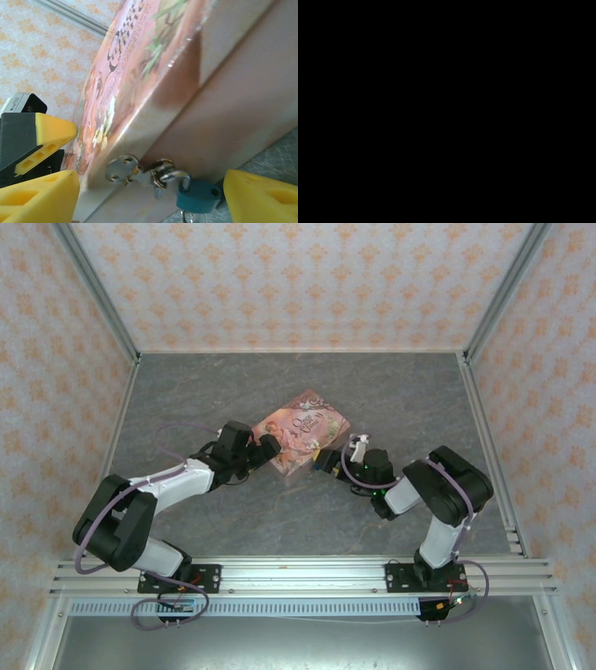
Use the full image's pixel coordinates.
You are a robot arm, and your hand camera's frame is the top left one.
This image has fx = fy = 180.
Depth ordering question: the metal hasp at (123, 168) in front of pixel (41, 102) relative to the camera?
Yep

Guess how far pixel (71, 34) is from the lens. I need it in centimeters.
71.9 centimeters

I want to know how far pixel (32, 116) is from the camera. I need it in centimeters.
16.8 centimeters

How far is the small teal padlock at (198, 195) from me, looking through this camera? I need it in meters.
0.102 meters

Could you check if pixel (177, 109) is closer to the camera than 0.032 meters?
Nope

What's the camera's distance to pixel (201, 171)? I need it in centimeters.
10.8 centimeters

